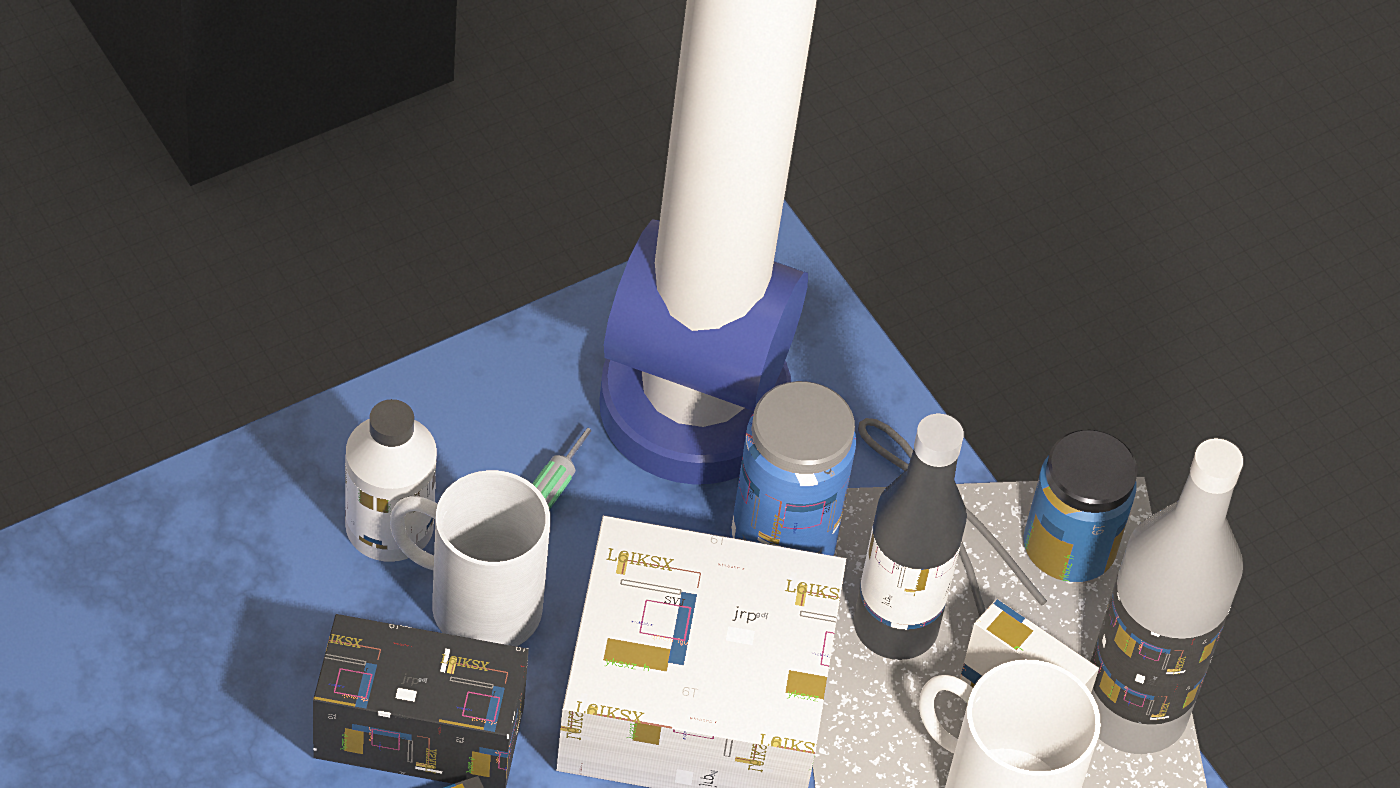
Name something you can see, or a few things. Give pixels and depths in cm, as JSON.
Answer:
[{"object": "jar", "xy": [1081, 506], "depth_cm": 252.6}]

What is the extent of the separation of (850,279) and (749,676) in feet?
4.16

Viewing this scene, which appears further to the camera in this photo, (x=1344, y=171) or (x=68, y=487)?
(x=1344, y=171)

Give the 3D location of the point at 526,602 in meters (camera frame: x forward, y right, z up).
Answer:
(2.500, -0.117, -0.140)

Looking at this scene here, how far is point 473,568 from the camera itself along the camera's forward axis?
2.45 m

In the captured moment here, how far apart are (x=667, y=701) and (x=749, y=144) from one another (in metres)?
0.37

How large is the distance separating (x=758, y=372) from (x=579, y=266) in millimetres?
1145

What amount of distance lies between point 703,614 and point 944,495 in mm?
182

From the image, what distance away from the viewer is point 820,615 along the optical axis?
2.47 meters

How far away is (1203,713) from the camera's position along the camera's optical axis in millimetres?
3409

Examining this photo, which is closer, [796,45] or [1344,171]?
[796,45]

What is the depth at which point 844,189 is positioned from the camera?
3.73 m

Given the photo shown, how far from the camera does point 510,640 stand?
252.8 cm

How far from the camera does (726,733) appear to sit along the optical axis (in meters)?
2.42

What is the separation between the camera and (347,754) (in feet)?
8.08

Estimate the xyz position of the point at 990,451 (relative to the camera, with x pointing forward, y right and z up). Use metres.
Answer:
(3.561, 0.279, -0.055)

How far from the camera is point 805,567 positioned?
2.50 meters
